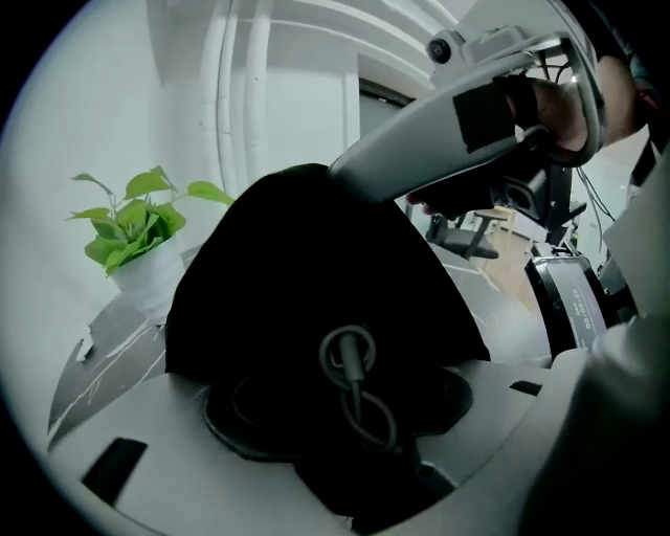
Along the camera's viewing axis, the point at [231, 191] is 543 millimetres out.
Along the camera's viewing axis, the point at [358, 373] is 75 millimetres out.
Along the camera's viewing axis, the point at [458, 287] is 203 millimetres out.
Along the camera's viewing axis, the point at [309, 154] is 760 millimetres out.
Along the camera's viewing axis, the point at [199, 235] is 549 millimetres out.
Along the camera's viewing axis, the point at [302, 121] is 655 millimetres out.
